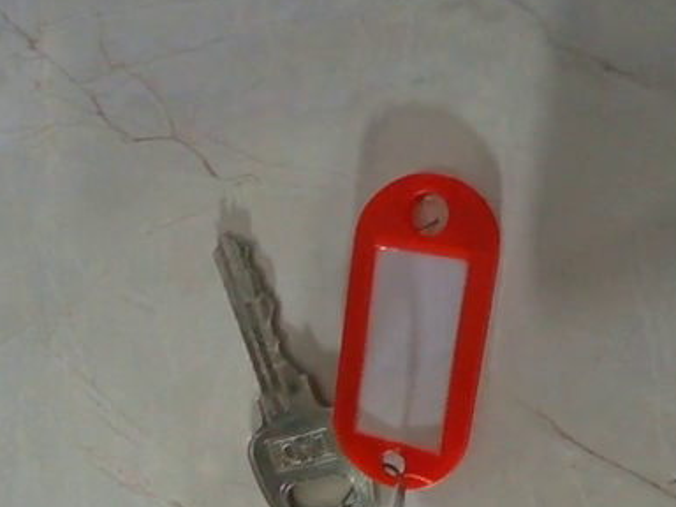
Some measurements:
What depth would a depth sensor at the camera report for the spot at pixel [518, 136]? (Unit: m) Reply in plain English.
Depth: 0.097 meters.
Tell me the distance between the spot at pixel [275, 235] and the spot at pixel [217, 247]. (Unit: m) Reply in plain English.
That's roughly 0.013 meters.
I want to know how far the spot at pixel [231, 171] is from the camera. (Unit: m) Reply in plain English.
0.121 meters, roughly.
